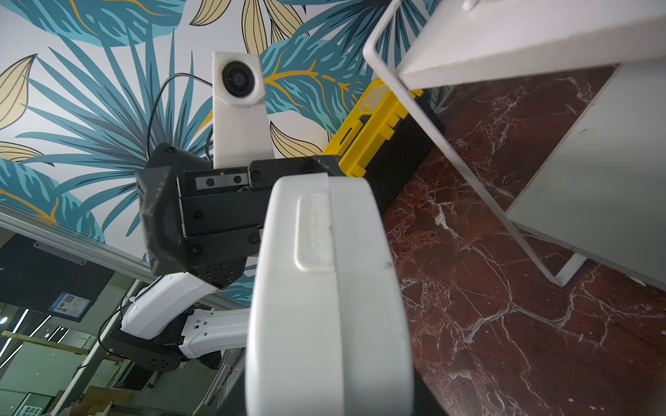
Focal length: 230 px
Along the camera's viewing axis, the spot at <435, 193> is 51.2 centimetres out.
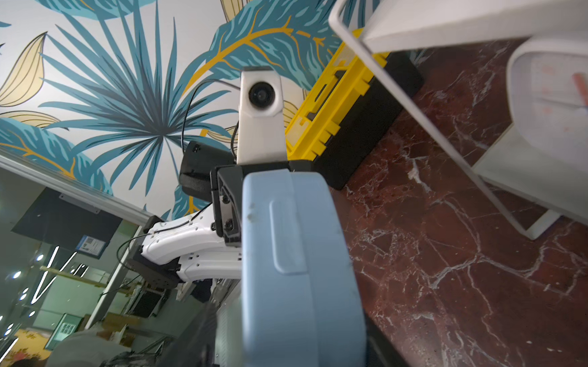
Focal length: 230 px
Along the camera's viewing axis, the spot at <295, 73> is 62.7 centimetres out.
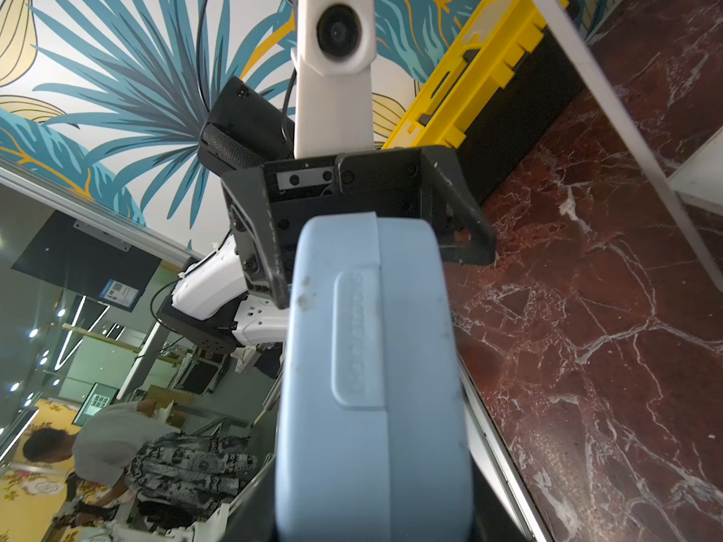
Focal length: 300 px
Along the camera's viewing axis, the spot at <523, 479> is 32.9 centimetres out.
